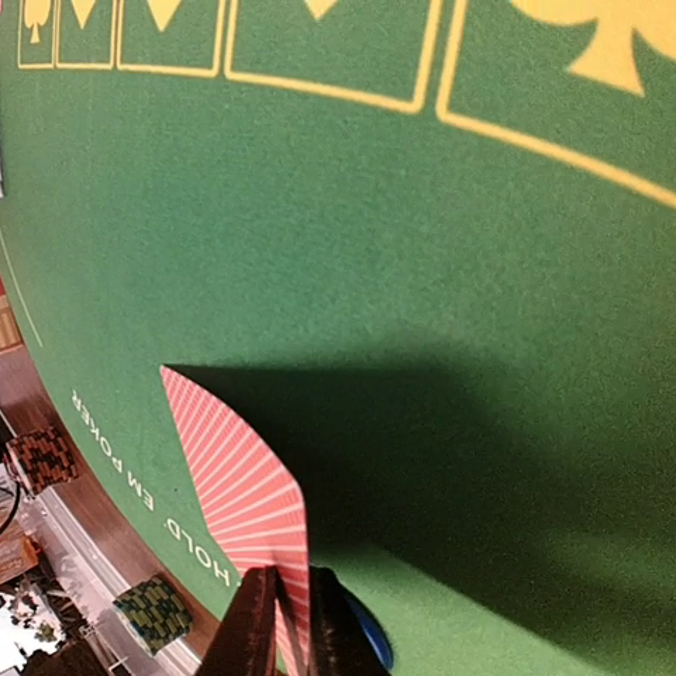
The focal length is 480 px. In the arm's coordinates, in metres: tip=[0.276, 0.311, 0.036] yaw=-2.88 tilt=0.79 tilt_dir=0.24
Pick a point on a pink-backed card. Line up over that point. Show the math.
Pink-backed card: pixel (251, 499)
Where the gripper would land: (289, 590)
Gap right in the image ≈ -0.017 m
Gap up in the image ≈ 0.013 m
Image right, in the arm's axes = (cos(yaw), sin(yaw)) = (cos(-2.88), sin(-2.88)) = (-0.966, -0.259)
Image up, in the arm's axes = (-sin(yaw), cos(yaw)) = (0.259, -0.966)
Move = gap right × image right + gap up × image up = -0.017 × (-0.966, -0.259) + 0.013 × (0.259, -0.966) = (0.020, -0.008) m
New position = tip + move = (0.276, 0.311) + (0.020, -0.008) = (0.296, 0.303) m
Distance to move = √(0.020² + (-0.008)²) = 0.022 m
Lined up before moving (within 0.02 m)? 0.022 ≥ 0.02, so no
